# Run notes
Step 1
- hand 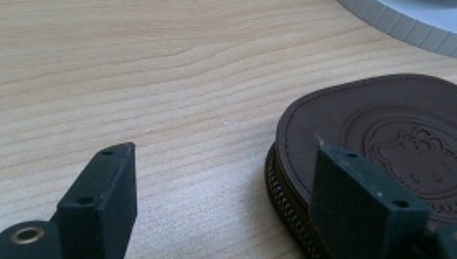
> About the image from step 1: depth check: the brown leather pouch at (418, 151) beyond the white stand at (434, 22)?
No
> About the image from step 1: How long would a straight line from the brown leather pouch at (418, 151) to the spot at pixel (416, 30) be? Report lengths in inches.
5.1
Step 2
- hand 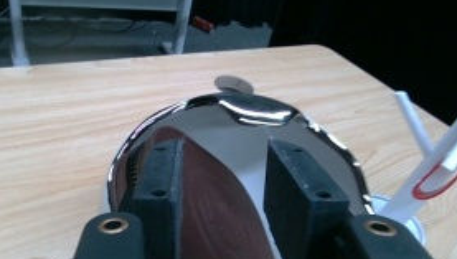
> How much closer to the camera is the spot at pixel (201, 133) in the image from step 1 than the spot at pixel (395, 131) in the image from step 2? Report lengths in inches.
11.6
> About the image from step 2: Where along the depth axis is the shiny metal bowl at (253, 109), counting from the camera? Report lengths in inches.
7.0
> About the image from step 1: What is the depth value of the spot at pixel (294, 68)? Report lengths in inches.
8.1
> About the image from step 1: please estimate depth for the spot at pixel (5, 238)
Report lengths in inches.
2.4
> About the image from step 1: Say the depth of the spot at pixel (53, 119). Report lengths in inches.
5.8
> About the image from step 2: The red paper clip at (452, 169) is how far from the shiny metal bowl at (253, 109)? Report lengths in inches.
4.7
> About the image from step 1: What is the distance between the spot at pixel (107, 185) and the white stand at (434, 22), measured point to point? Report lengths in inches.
9.6
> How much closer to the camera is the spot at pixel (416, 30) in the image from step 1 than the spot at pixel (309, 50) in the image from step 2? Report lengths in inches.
14.2
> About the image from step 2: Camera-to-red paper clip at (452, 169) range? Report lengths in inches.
8.2
